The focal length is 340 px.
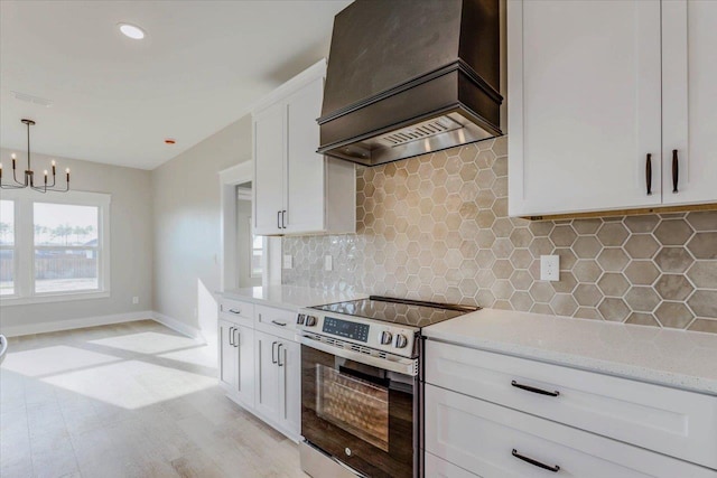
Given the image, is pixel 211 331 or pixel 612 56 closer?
pixel 612 56

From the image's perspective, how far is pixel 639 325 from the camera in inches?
56.1

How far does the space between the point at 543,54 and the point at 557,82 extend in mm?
139

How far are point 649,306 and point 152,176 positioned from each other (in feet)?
23.3

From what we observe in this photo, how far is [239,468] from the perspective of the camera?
2033 mm

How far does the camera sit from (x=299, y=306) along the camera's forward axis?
2.06 metres

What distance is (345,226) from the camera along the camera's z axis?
2406 mm

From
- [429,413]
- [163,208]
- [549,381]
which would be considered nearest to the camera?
[549,381]

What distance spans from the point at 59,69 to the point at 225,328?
250 cm

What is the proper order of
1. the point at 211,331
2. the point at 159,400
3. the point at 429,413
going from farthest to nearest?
the point at 211,331, the point at 159,400, the point at 429,413

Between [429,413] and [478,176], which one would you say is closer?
[429,413]

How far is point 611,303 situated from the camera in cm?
149

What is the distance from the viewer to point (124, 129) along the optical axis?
414 cm

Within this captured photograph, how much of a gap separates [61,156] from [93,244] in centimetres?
147

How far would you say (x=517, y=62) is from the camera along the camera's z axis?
1.46 m

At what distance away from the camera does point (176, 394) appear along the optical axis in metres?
3.02

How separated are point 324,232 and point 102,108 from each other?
9.68 feet

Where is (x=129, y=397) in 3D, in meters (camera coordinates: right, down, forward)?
(-1.99, 1.38, 2.96)

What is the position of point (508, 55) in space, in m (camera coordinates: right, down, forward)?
(0.66, -0.81, 1.50)

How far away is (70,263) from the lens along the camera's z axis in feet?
18.2

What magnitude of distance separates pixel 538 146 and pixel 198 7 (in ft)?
6.91

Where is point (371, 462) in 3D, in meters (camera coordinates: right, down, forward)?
(0.06, 1.04, 1.59)

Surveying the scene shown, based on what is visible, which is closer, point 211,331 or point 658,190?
point 658,190
